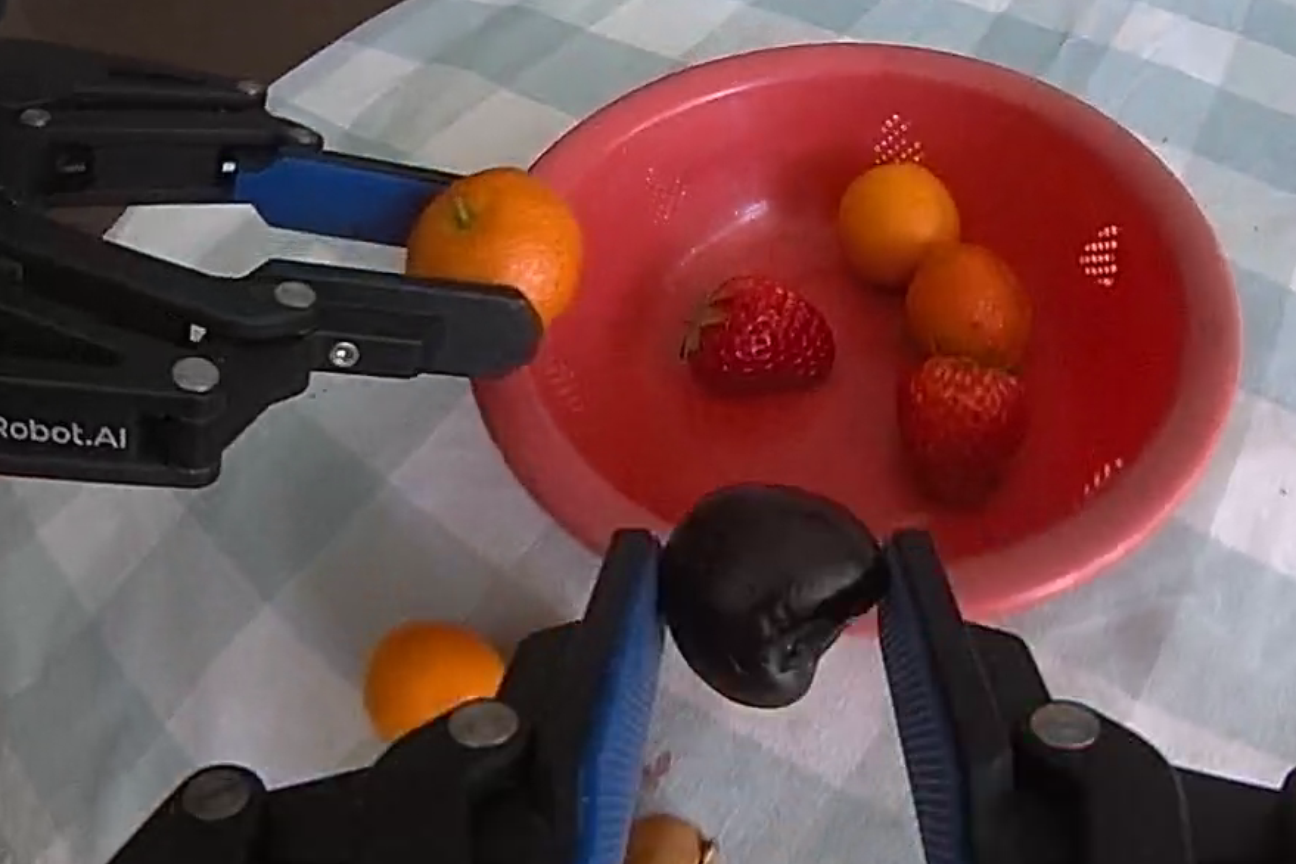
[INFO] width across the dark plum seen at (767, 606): 1 inch
